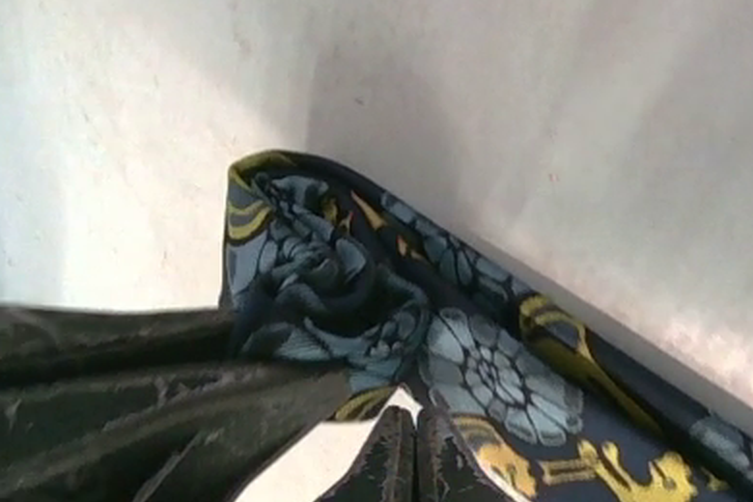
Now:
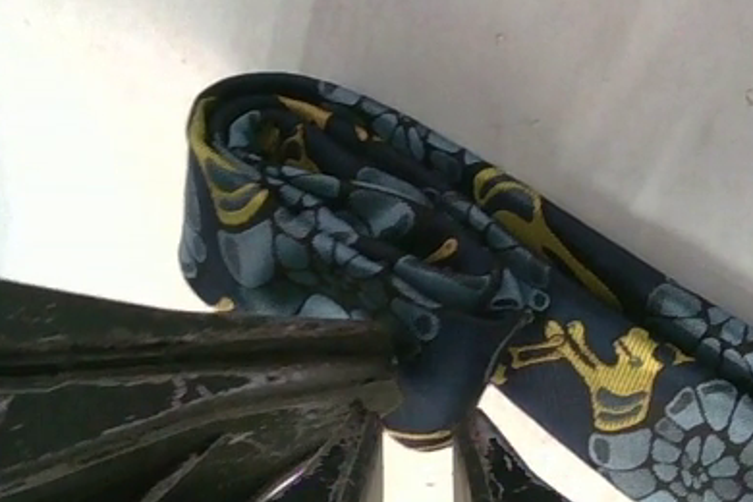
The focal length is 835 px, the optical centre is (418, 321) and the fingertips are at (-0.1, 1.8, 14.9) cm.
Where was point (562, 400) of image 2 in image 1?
out of view
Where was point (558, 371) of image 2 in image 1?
[592, 488]
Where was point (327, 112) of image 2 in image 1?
[382, 220]
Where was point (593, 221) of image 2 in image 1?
[637, 353]
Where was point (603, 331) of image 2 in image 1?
[637, 453]
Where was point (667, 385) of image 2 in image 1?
out of view
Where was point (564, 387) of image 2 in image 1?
out of view
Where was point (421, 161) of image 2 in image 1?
[465, 286]
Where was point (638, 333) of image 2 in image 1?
[672, 456]
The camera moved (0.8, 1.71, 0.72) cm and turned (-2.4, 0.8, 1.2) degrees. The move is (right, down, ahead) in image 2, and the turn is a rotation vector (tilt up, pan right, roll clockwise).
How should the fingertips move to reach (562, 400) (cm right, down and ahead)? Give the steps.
Same point in image 1: out of view, so can't triangulate
Depth by eye ≈ 16.3 cm
Right of the camera = (x − centre x) × depth / focal length = (562 − 418) × 16.3 / 835 = 2.8 cm
Down from the camera = (y − centre y) × depth / focal length = (400 − 321) × 16.3 / 835 = 1.5 cm
Offset = (right, down, depth) − fingertips = (2.8, 1.5, 16.3) − (-0.1, 1.8, 14.9) = (2.9, -0.3, 1.4) cm
Is that point where the fingertips would close? maybe
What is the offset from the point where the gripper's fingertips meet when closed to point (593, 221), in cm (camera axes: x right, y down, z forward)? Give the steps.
Same point in image 1: (637, 353)
Lens distortion: small
Without the rotation = (637, 353) rotated by (2.4, -0.8, -1.2) degrees = (625, 314)
Shift in y = 314 − 221 = 93 px
Pixels from centre = 314 − 321 = -7 px
Depth = (focal length × move down − pixels from centre × move ahead) / shift = (835 × 1.71 − (-7) × 0.72) / 93 = (1427.85 − (-5.04)) / 93 = 1432.89 / 93 = 15.4 cm
Right of the camera = (x − centre x) × depth / focal length = (593 − 418) × 15.4 / 835 = 3.2 cm
Down from the camera = (y − centre y) × depth / focal length = (221 − 321) × 15.4 / 835 = -1.8 cm
Offset = (right, down, depth) − fingertips = (3.2, -1.8, 15.4) − (-0.1, 1.8, 14.9) = (3.3, -3.6, 0.5) cm
Is that point where the fingertips would close? no
